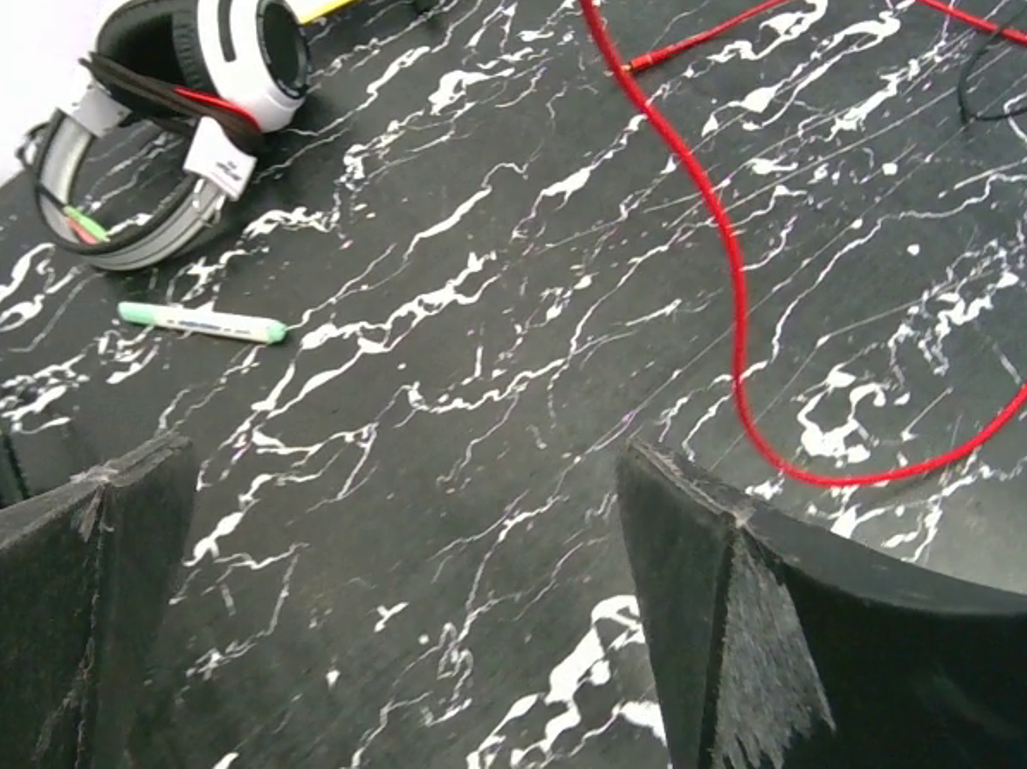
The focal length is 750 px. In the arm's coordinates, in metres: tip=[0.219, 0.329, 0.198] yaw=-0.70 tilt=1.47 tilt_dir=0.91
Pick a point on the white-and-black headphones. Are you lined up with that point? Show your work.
White-and-black headphones: pixel (200, 55)
Where the gripper would land if lowered vertically: (574, 652)
Error right in the picture: about -0.168 m
Error up in the picture: about 0.337 m
Picture right, in the arm's axes = (cos(yaw), sin(yaw)) = (cos(-0.70), sin(-0.70)) = (0.765, -0.644)
Picture up, in the arm's axes = (-sin(yaw), cos(yaw)) = (0.644, 0.765)
Move = error right * picture right + error up * picture up = -0.168 * (0.765, -0.644) + 0.337 * (0.644, 0.765) = (0.089, 0.366) m
New position = tip + move = (0.219, 0.329) + (0.089, 0.366) = (0.308, 0.695) m
Distance to move = sqrt(0.089^2 + 0.366^2) = 0.377 m
Lined up (within 0.02 m)? 0.377 >= 0.02, so no
